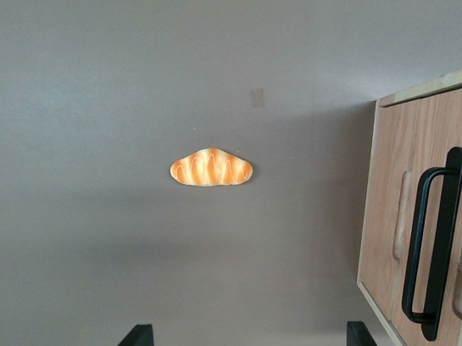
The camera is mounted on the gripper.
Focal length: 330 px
Measured across, the croissant at pixel (211, 167) comes to 6.2 cm.
In this image, the depth of the croissant at pixel (211, 167) is roughly 54.0 cm.
Based on the photo, the length of the croissant at pixel (211, 167) is estimated at 13.6 cm.
